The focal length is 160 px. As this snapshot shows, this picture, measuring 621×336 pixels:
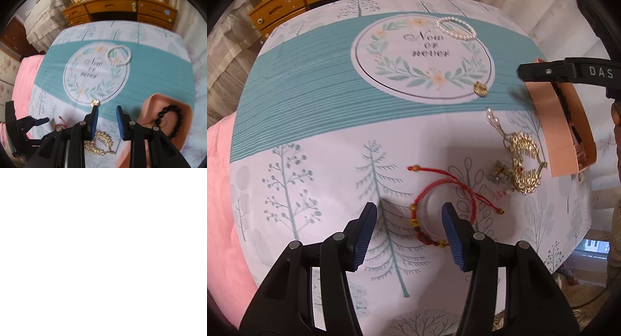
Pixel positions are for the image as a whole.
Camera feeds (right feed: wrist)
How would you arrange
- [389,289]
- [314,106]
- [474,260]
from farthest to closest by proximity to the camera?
[314,106] → [389,289] → [474,260]

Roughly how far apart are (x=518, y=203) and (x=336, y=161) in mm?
198

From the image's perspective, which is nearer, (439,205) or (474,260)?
(474,260)

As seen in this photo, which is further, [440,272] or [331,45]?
[331,45]

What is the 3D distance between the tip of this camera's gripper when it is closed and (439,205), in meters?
0.028

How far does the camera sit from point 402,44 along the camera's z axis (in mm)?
171

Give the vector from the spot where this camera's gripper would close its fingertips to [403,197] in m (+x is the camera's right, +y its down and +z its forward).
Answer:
(-0.006, -0.004, 0.008)

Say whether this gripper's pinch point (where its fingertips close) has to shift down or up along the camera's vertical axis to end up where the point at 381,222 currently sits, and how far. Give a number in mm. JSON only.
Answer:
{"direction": "down", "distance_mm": 19}

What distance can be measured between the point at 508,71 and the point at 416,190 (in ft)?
0.742

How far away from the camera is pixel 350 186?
0.445 feet

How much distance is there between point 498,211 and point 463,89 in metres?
0.142

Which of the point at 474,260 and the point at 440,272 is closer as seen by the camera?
the point at 474,260

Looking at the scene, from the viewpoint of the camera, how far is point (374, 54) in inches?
6.46

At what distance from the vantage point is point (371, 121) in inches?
5.82

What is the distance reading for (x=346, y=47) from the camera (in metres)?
0.164

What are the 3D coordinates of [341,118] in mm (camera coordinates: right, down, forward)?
(-70, -45, 146)

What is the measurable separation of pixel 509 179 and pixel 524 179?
2.4cm

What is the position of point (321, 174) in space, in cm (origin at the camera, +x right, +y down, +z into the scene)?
(-8.5, 1.1, 13.5)

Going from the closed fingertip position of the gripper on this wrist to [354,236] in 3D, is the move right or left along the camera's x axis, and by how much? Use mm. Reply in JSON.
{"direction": "left", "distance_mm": 30}

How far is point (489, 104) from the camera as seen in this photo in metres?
0.164

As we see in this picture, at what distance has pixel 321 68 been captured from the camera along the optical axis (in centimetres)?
15.6

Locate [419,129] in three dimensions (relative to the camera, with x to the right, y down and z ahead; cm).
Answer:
(0.9, -3.2, 15.0)

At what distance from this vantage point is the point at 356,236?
77 mm

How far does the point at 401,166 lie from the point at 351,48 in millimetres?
176

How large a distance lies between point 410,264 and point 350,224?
0.078 meters

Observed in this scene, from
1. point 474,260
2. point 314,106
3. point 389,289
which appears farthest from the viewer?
point 314,106

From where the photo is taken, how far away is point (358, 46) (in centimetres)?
16.5
